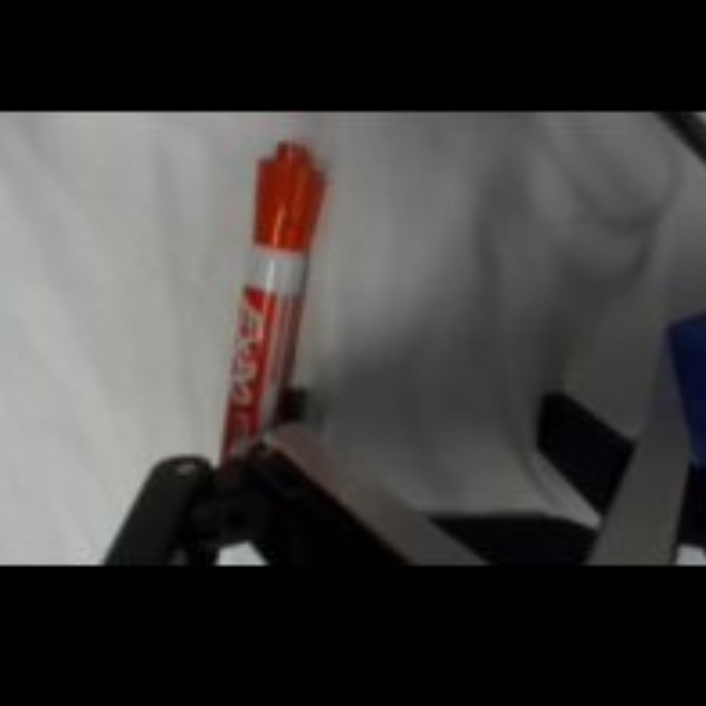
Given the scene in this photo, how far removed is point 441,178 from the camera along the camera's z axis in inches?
4.95

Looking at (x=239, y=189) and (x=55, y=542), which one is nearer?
(x=239, y=189)

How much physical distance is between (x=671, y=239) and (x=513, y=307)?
49 millimetres

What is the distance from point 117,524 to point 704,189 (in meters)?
0.220

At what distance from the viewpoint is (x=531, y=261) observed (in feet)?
0.437

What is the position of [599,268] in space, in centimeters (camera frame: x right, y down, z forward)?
(7.4, -2.6, 13.4)

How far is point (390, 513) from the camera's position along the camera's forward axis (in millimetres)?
81

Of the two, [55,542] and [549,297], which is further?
[55,542]

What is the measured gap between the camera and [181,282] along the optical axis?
134mm

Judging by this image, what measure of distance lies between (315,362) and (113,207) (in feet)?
0.253

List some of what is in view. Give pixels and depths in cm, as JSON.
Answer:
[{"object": "white counter", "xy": [77, 297], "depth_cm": 13.5}, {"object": "red pen", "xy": [271, 304], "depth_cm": 12.6}]

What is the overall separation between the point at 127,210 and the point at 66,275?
0.029 meters

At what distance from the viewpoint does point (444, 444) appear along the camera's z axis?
0.151 m

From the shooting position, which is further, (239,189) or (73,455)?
(73,455)

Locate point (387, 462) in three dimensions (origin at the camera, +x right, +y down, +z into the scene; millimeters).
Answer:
(12, 38, 153)

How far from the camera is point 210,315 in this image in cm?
13.7

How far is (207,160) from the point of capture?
123 millimetres

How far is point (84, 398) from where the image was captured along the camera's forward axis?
145mm
